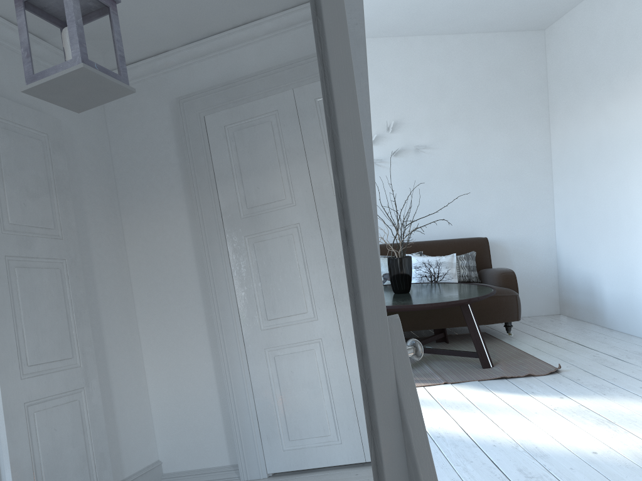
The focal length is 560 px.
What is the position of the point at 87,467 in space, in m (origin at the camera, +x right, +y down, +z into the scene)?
(-0.19, 0.19, 0.45)

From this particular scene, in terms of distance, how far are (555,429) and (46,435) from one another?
2.63 m

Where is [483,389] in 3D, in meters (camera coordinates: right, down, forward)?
(0.96, 0.88, 3.27)

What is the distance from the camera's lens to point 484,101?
546 centimetres

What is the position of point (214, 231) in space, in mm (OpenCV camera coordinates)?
(-106, -9, 557)

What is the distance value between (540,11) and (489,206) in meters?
1.79

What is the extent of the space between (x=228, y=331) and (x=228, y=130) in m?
0.21

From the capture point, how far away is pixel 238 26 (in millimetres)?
606

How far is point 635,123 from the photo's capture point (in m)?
4.22

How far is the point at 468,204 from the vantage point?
546 cm

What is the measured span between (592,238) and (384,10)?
267 cm

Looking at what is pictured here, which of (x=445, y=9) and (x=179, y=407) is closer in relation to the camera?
(x=179, y=407)

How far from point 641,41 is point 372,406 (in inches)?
175

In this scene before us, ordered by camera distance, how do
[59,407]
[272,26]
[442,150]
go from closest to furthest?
[59,407]
[272,26]
[442,150]

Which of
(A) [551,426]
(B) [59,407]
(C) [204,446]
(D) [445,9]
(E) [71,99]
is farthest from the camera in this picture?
(D) [445,9]

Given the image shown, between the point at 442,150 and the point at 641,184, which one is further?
the point at 442,150

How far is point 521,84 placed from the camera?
549 cm

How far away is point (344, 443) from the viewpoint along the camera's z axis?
24.6 inches

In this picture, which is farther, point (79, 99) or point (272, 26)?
point (272, 26)

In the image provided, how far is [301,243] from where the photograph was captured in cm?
62

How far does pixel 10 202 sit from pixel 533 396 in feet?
10.3

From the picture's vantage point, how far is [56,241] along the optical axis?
1.52 feet

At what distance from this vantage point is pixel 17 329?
0.44 metres
